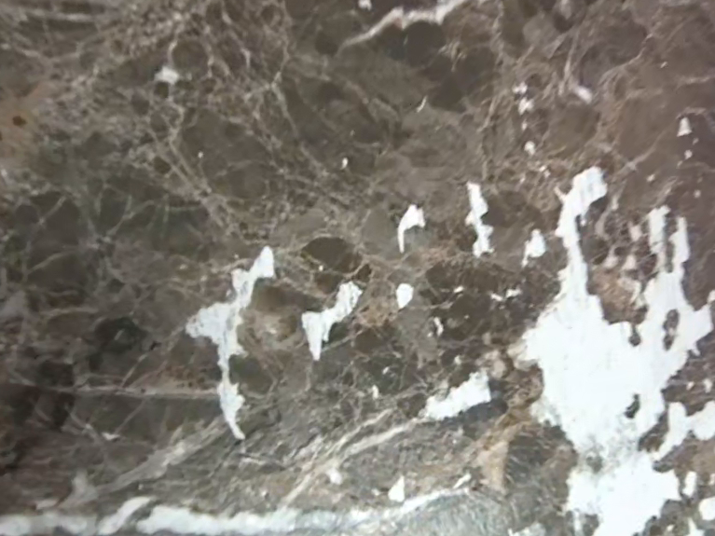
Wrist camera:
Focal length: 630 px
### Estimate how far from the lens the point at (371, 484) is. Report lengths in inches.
6.6 inches

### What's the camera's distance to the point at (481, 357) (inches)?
7.4 inches

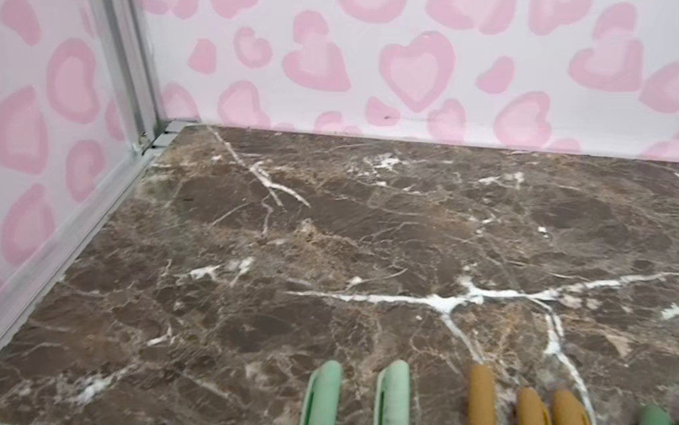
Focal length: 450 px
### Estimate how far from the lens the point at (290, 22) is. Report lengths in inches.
17.2 inches

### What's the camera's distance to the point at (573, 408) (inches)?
8.7 inches

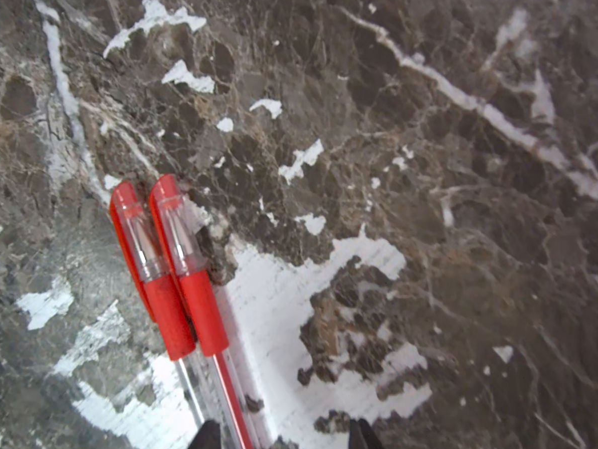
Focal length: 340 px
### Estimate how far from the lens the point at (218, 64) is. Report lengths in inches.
5.3 inches

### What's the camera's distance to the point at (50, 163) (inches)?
5.2 inches

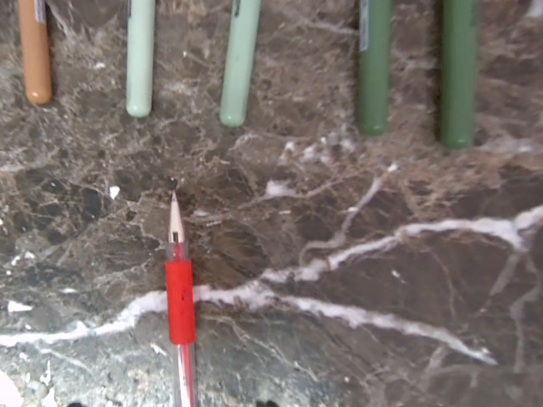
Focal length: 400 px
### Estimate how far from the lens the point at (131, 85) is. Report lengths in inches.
5.9 inches

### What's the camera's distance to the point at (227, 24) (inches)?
6.5 inches

